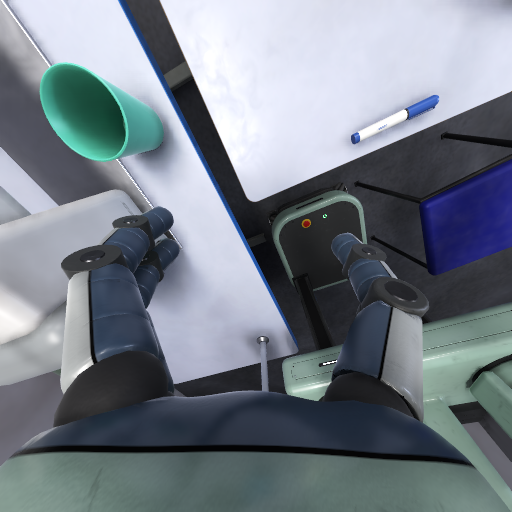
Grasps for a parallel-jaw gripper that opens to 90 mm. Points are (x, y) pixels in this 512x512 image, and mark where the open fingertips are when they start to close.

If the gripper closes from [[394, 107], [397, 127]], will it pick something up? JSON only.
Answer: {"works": true}

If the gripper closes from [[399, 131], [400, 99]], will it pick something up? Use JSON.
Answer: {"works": true}

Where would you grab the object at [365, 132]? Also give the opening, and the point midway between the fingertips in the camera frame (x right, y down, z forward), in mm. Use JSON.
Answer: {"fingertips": [[389, 107], [390, 132]], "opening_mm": 39, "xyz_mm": [237, -239, 323]}

